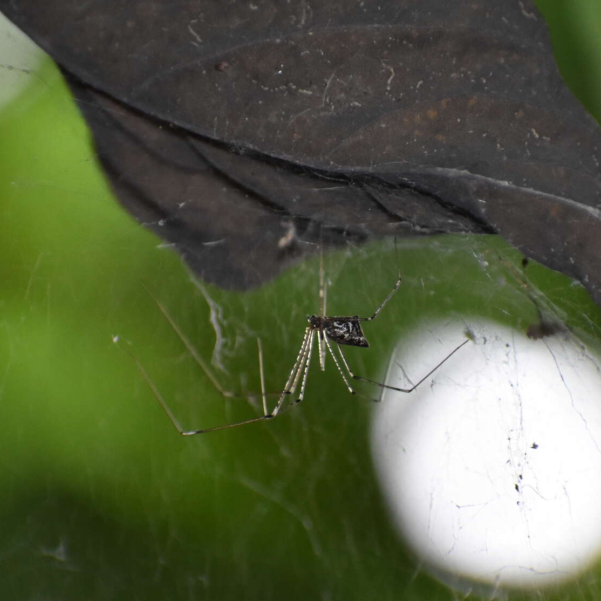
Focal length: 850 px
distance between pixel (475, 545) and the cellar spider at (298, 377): 3 centimetres
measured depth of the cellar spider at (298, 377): 10 centimetres
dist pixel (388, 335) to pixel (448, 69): 4 centimetres
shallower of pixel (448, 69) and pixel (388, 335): pixel (448, 69)
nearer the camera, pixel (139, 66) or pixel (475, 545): pixel (139, 66)
